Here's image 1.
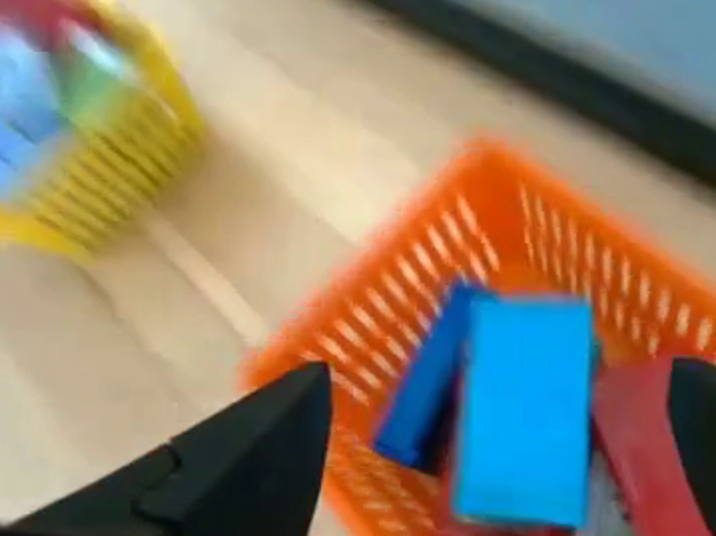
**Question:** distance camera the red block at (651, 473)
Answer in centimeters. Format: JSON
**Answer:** {"value_cm": 15.7}

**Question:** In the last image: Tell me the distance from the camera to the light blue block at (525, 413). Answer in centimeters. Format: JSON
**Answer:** {"value_cm": 16.1}

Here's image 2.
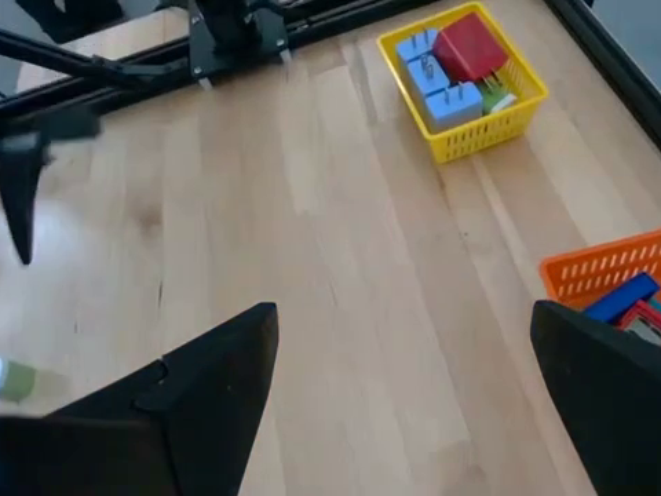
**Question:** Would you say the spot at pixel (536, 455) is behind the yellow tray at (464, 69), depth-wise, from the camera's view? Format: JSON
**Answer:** {"value": false}

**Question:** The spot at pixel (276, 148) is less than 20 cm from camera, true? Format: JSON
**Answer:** {"value": false}

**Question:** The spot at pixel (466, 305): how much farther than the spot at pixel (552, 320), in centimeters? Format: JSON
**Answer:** {"value_cm": 26.3}

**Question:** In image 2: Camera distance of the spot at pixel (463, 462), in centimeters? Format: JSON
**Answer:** {"value_cm": 30.5}

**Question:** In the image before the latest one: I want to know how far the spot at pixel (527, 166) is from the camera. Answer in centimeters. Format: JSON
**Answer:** {"value_cm": 18.5}

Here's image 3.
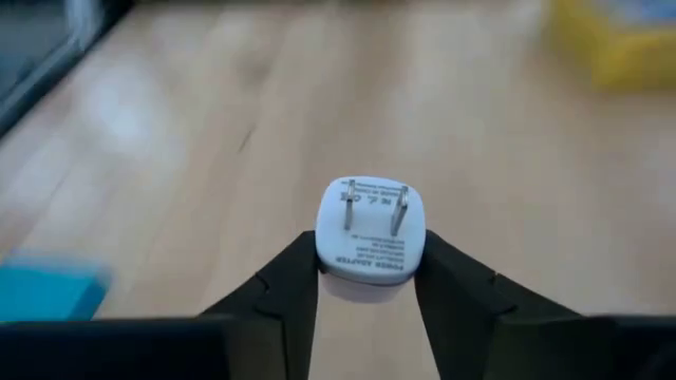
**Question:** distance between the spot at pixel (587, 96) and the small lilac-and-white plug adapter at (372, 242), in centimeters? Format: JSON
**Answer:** {"value_cm": 27.5}

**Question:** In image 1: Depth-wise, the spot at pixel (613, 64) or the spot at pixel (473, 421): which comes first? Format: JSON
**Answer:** {"value": "spot at pixel (473, 421)"}

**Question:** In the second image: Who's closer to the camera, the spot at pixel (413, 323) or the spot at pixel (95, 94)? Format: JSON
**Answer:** {"value": "spot at pixel (413, 323)"}

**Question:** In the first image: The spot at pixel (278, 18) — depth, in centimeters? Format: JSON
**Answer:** {"value_cm": 33.2}

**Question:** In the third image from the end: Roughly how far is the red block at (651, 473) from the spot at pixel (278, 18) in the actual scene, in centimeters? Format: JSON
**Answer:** {"value_cm": 27.4}

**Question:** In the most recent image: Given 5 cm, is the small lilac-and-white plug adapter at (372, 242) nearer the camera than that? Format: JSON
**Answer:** {"value": false}

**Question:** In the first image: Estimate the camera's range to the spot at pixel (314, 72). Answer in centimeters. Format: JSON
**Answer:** {"value_cm": 30.8}

